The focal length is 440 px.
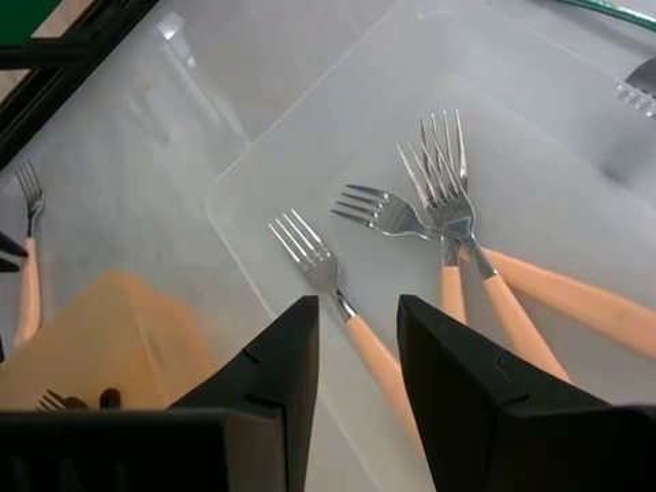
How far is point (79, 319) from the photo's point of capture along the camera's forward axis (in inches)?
11.77

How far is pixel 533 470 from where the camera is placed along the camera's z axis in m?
0.054

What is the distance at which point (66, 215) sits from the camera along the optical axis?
1.465 ft

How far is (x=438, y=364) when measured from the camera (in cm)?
8.2

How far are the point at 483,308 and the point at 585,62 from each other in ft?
0.519

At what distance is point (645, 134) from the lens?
0.766ft

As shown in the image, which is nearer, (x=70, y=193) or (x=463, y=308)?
(x=463, y=308)

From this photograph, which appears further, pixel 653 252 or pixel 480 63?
pixel 480 63

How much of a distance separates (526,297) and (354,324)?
0.312 feet

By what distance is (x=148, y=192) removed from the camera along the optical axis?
40.0 cm

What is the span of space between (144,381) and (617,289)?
308 mm

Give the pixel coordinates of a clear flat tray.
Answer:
(302,152)

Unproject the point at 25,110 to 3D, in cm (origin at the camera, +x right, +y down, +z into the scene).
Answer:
(-36.2, -16.3, 52.8)

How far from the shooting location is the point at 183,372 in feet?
0.899

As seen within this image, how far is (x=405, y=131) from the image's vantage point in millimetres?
298

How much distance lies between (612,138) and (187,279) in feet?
0.965

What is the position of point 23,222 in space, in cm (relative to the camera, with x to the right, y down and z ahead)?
(-32.9, -2.6, 47.8)

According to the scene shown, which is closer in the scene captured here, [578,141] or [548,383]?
[548,383]
